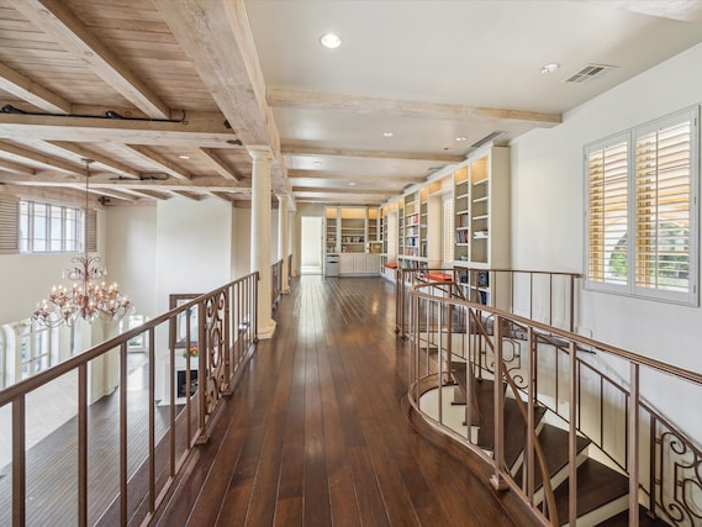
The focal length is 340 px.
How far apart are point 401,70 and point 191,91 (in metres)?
2.02

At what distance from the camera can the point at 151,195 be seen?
9.56 metres

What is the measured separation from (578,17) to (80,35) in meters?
3.47

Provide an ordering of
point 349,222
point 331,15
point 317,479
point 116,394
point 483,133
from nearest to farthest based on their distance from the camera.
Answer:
point 317,479, point 331,15, point 483,133, point 116,394, point 349,222

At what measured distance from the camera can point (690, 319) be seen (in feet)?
9.73

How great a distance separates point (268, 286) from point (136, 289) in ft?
27.6

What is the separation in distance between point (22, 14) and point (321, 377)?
3259 mm

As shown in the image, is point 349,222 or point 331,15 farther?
point 349,222

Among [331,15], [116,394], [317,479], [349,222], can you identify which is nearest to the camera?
[317,479]

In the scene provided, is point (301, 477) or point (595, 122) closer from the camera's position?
point (301, 477)

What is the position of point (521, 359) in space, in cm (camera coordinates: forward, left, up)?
(478, -241, -136)

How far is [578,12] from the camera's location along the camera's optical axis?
2452mm

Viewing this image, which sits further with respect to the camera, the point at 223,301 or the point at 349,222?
the point at 349,222

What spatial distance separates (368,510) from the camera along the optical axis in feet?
5.31

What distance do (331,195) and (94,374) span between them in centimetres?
784

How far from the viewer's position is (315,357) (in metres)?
3.82

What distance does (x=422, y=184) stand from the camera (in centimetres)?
856

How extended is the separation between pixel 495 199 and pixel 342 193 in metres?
5.53

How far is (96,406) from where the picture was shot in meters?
8.59

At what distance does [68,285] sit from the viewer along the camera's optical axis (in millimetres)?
9258

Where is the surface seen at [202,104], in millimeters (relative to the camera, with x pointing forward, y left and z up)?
(3596, 1520, 1641)

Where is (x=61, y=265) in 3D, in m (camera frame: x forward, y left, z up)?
(9.02, 7.38, -0.06)

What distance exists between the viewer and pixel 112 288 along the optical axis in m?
6.41
